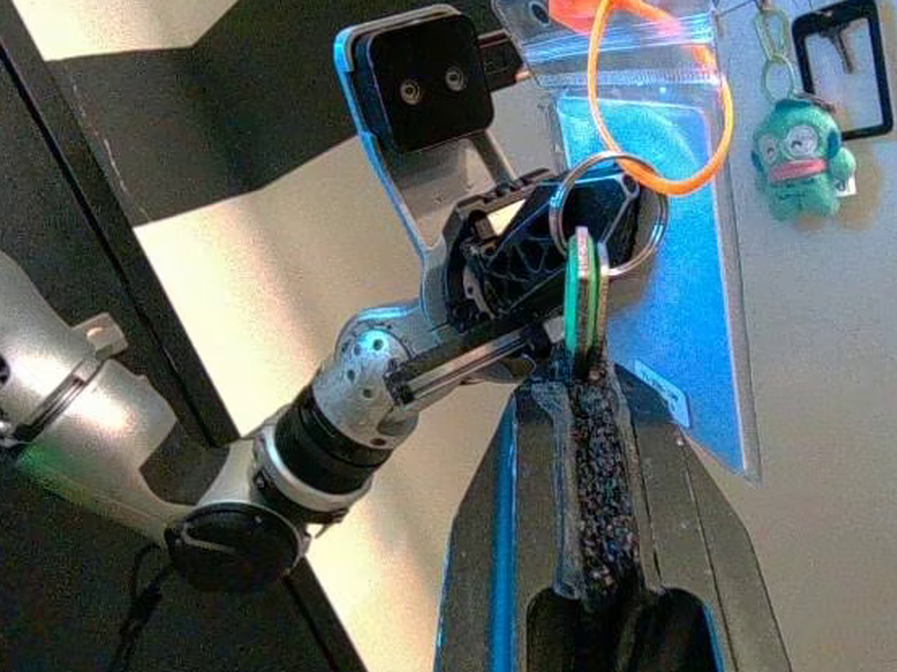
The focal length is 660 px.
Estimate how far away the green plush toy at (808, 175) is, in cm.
51.9
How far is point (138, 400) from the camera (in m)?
0.325
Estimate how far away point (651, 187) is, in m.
0.120
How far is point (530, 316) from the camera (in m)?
0.165
